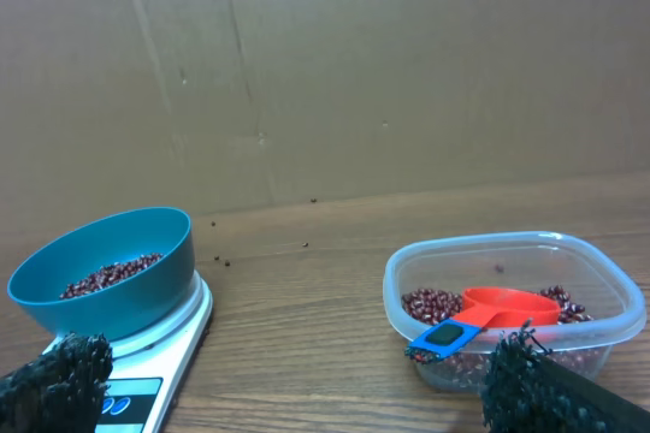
1. For the next grasp on the scale at 154,354, shift left or shift right?
Left
2. Check the distance from my fingertips to the scoop at 524,304.
Approx. 0.248 m
3. How far forward is the bowl at 114,312, measured from the fingertips along where the gripper points?
Approx. 0.184 m
4. Suppose you drive the end effector forward by 0.14 m. Would you still come up short of the scale at 154,354?
Yes
5. How much left-right adjustment before the fingers are lined up with the bowl at 114,312?
Left by 0.155 m
